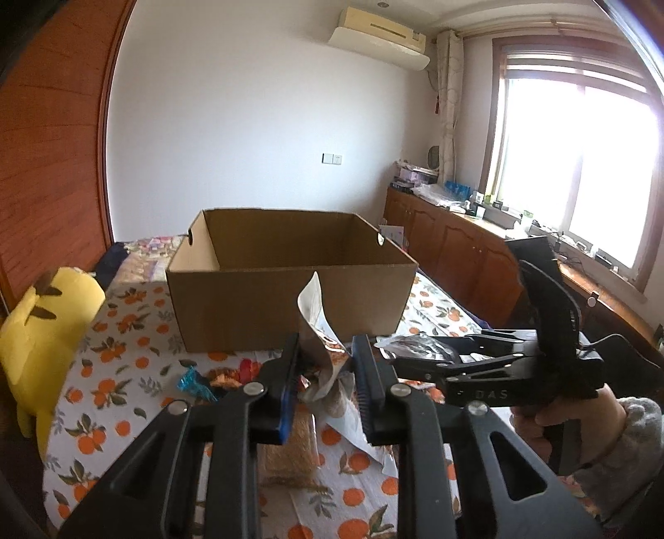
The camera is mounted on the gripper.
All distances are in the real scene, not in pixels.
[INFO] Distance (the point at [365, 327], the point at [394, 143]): 86.8 in
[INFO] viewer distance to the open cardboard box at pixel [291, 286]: 10.6 in
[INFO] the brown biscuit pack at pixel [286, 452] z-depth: 6.7 in
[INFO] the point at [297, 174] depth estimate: 76.8 in
